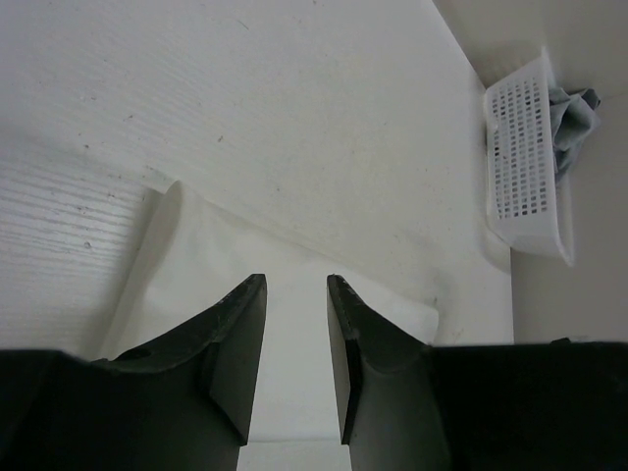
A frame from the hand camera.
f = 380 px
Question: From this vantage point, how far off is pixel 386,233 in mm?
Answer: 381

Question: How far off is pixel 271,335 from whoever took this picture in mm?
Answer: 252

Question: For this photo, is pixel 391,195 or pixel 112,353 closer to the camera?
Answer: pixel 112,353

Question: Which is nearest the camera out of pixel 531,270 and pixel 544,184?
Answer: pixel 544,184

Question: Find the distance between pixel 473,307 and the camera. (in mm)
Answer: 564

